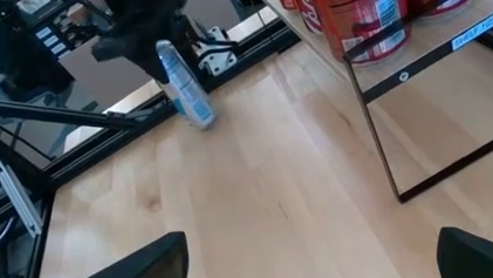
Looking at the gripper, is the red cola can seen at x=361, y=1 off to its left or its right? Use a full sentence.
The lateral correction needed for the red cola can seen at x=361, y=1 is to the right.
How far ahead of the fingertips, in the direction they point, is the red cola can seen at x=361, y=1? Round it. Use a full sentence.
Depth-wise, along the approach, the red cola can seen at x=361, y=1 lies in front of the fingers by 0.19 m.
